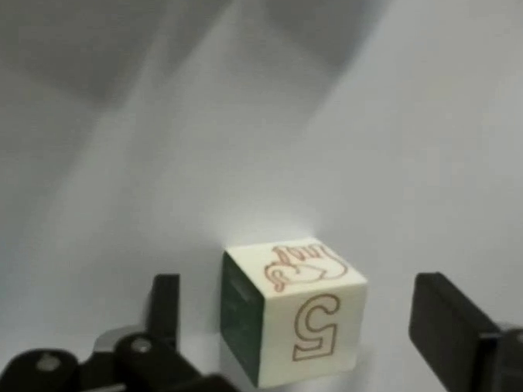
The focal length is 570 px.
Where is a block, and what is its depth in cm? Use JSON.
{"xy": [293, 294], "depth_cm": 14.4}
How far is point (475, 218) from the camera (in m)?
0.19
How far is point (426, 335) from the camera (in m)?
0.15
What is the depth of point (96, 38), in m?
0.14
